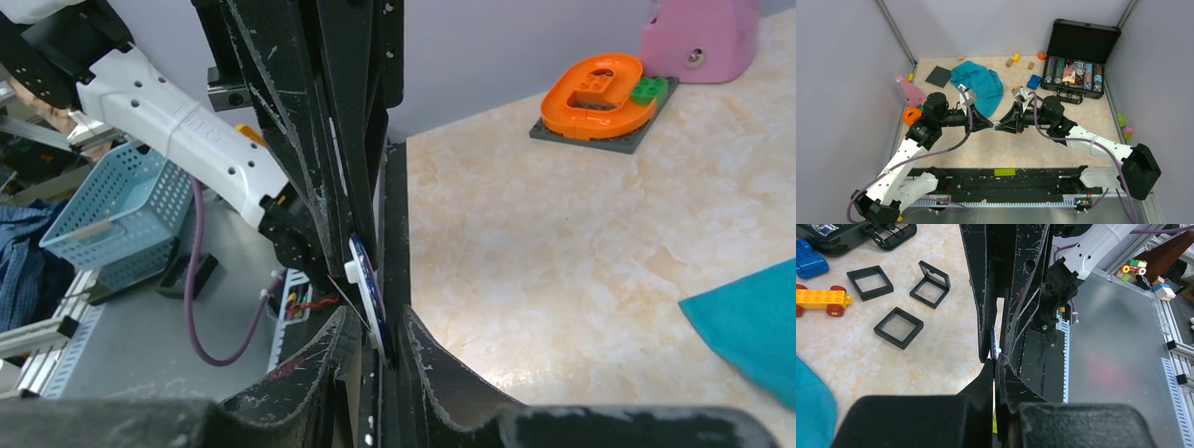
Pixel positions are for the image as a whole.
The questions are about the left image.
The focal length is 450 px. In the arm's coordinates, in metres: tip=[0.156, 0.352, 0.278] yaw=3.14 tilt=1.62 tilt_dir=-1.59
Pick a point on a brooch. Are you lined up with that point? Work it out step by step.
Brooch: at (366, 293)
Where the gripper would land if it went straight down: (376, 314)
Error right in the image ≈ 0.006 m, ignoring height (the point only appears left of the landing spot because of the viewpoint)
Error up in the image ≈ -0.008 m, ignoring height (the point only appears above the landing spot because of the viewpoint)
Image right, in the arm's axes = (cos(yaw), sin(yaw)) = (cos(3.14), sin(3.14)) = (-1.000, 0.002)
Image up, in the arm's axes = (-sin(yaw), cos(yaw)) = (-0.002, -1.000)
Move = error right × image right + error up × image up = 0.006 × (-1.000, 0.002) + (-0.008) × (-0.002, -1.000) = (-0.006, 0.008) m
Target = tip + move = (0.156, 0.352) + (-0.006, 0.008) = (0.150, 0.360) m
Length of the move = √((-0.006)² + 0.008²) = 0.010 m
Lined up (within 0.02 m)? 0.010 < 0.02, so yes
